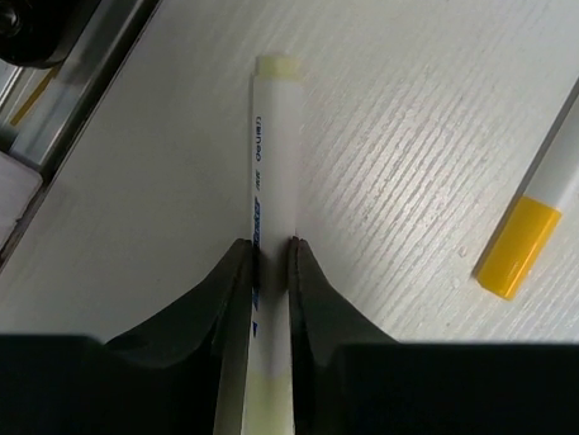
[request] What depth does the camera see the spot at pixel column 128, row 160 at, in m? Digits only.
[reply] 0.146
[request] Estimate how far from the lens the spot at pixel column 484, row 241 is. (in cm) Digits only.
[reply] 15.5
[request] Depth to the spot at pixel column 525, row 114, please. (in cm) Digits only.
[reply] 14.8
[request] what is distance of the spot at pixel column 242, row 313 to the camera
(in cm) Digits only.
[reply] 11.2
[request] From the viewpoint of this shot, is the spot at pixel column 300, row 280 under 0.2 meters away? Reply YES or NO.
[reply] YES.
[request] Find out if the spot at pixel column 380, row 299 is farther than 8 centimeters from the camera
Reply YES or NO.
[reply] YES.
